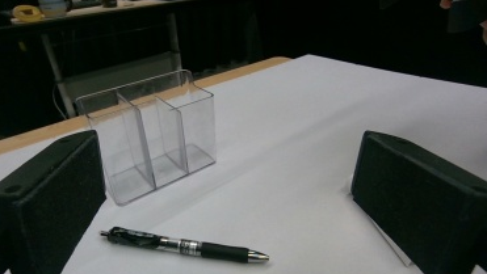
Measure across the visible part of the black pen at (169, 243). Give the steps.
True size ≈ 14.9 cm
Endpoints: (100, 232), (268, 260)
Size in pixels = √((268 - 100)² + (260 - 232)²) = 170 px
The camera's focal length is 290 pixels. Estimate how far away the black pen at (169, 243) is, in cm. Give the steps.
Distance = focal length · true size / size in pixels = 290 · 14.9 / 170 = 25.4 cm
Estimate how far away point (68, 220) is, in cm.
7.9
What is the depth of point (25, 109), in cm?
180.5
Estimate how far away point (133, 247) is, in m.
0.251
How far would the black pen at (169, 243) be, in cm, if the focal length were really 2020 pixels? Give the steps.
Distance = focal length · true size / size in pixels = 2020 · 14.9 / 170 = 177.0 cm
